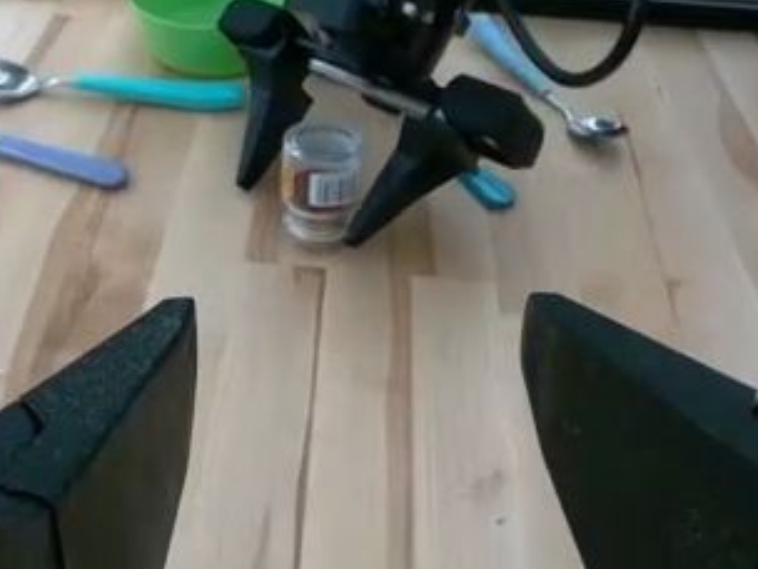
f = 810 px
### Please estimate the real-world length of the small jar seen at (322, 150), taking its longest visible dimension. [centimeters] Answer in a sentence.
From one end to the other, the small jar seen at (322, 150) is roughly 6.0 centimeters.

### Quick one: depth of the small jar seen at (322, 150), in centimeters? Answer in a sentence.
The small jar seen at (322, 150) has a depth from the camera of 40.1 centimeters.

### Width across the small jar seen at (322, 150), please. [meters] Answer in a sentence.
The real width of the small jar seen at (322, 150) is roughly 0.037 meters.

